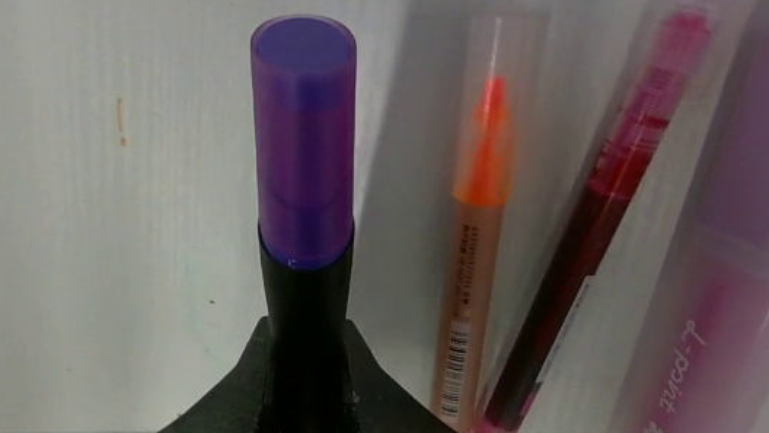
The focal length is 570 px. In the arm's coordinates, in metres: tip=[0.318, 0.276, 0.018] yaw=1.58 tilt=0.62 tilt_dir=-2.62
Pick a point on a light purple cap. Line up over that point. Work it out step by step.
Light purple cap: pixel (302, 53)
Going straight down, the gripper lands at: (321, 316)
Offset right in the picture ≈ 0.018 m (measured parallel to the ground, though from here the point appears left of the landing spot)
Offset up in the picture ≈ 0.069 m
Picture right, in the arm's axes = (cos(yaw), sin(yaw)) = (cos(1.58), sin(1.58)) = (-0.009, 1.000)
Picture up, in the arm's axes = (-sin(yaw), cos(yaw)) = (-1.000, -0.009)
Move = offset right × picture right + offset up × picture up = 0.018 × (-0.009, 1.000) + 0.069 × (-1.000, -0.009) = (-0.069, 0.017) m
Target = tip + move = (0.318, 0.276) + (-0.069, 0.017) = (0.249, 0.293) m
Distance to move = √((-0.069)² + 0.017²) = 0.071 m
Lined up before the move (within 0.02 m)? 0.071 ≥ 0.02, so no
